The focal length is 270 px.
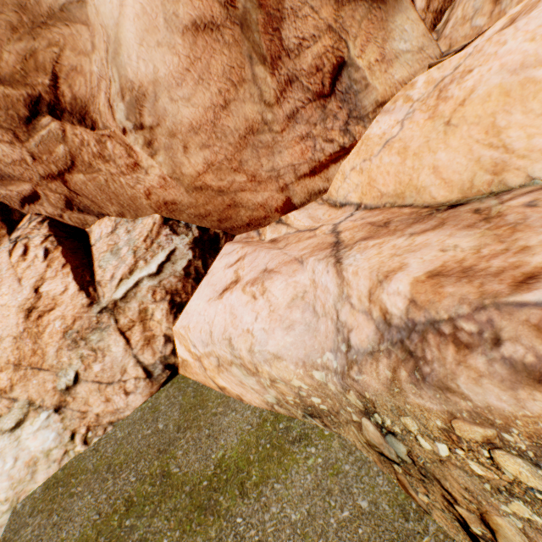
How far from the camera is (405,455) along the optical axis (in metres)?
3.21

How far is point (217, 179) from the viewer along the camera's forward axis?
664 cm

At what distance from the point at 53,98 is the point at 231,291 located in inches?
215

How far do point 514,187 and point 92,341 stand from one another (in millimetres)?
8555

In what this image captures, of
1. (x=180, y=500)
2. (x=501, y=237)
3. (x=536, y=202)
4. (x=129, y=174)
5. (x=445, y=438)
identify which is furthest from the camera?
(x=129, y=174)

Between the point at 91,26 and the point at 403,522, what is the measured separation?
10015mm

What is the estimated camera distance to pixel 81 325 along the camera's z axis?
6355 millimetres

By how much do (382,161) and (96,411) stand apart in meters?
8.65

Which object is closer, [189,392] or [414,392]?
[414,392]

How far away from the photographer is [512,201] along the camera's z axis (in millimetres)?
3287

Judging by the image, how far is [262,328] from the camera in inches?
203

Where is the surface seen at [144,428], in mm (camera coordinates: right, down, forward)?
(-2803, 3497, 6000)

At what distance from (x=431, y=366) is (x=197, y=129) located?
602 cm

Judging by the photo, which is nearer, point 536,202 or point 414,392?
point 414,392

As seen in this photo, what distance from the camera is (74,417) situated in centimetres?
625

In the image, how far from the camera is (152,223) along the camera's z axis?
285 inches

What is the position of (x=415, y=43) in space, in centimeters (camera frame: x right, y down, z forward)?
(358, -563, 671)

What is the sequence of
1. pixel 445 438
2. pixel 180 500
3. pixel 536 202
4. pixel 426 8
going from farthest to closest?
pixel 426 8 > pixel 180 500 > pixel 536 202 > pixel 445 438

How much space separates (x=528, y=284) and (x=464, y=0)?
8669 mm

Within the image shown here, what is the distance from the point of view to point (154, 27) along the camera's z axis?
4930 millimetres

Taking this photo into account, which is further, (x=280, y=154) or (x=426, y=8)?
(x=426, y=8)

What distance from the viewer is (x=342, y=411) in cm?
397

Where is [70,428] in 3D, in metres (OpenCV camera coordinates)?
(-4.55, 3.59, 6.16)
